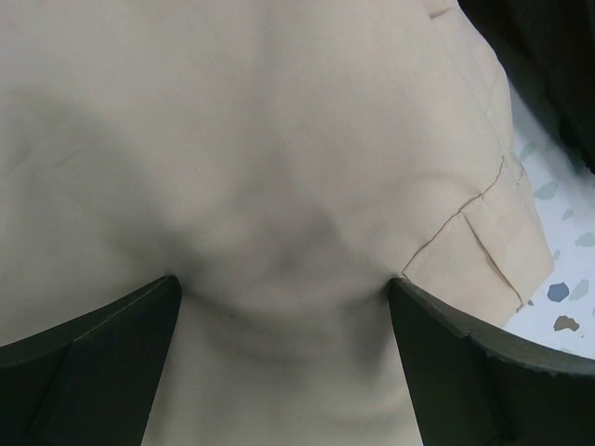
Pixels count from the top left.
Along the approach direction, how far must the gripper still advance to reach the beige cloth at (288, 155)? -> 1.2 inches
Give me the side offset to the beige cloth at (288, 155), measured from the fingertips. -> right 0.1 inches
